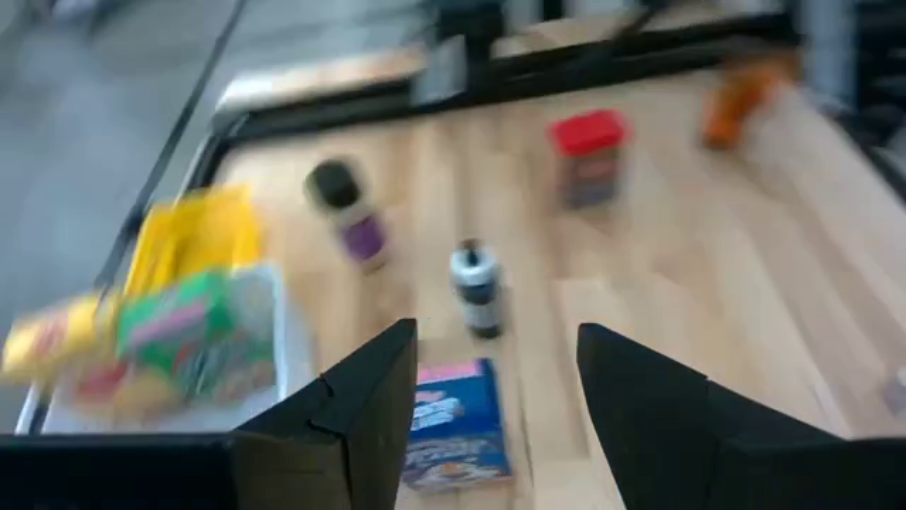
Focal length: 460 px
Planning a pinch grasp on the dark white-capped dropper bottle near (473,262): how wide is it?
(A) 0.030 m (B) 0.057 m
A
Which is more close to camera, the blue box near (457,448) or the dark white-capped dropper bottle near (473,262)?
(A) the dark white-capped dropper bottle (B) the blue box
B
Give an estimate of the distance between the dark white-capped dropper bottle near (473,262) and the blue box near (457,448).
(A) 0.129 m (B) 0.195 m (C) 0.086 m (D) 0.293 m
A
